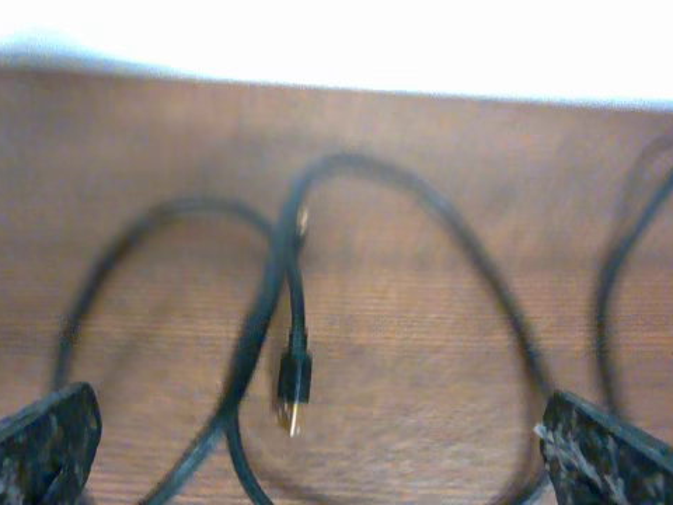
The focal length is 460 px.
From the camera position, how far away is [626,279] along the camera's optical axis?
0.733ft

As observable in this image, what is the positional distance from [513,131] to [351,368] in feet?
0.51

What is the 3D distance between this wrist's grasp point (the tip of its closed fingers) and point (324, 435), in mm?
101

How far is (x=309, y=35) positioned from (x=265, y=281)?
0.426 feet

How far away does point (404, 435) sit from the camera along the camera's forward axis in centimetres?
19.1

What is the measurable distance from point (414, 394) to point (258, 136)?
0.14 meters

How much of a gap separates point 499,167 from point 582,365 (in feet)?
0.34

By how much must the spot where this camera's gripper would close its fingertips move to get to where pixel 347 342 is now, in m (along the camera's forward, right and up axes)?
(0.106, 0.007, -0.005)

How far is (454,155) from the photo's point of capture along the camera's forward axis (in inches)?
9.38

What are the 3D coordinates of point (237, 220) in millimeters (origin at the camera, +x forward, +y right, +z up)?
(215, -47, 15)

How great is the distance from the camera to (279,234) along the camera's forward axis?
215mm

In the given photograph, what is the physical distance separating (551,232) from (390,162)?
0.287ft

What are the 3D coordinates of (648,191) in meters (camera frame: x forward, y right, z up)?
(0.242, 0.164, 0.032)

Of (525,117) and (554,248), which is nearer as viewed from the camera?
(554,248)

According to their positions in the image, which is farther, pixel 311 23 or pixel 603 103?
pixel 603 103

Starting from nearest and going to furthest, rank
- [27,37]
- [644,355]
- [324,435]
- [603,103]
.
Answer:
1. [324,435]
2. [644,355]
3. [27,37]
4. [603,103]

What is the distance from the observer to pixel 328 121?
238 mm

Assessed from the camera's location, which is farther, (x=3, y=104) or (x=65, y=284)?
(x=3, y=104)

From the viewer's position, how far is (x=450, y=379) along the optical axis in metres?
0.20

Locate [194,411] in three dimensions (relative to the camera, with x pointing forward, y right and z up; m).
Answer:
(0.186, -0.059, -0.066)

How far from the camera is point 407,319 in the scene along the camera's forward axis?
0.21 m

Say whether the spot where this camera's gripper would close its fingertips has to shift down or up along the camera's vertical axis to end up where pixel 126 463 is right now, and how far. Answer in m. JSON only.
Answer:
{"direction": "down", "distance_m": 0.049}

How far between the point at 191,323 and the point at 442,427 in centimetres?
11.6

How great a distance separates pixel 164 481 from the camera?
0.18 meters

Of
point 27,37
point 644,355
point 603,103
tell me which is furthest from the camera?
point 603,103

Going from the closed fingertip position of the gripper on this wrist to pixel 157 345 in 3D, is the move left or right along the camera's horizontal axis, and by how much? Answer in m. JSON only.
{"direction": "left", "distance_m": 0.074}

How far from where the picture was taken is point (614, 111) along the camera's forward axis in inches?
10.15
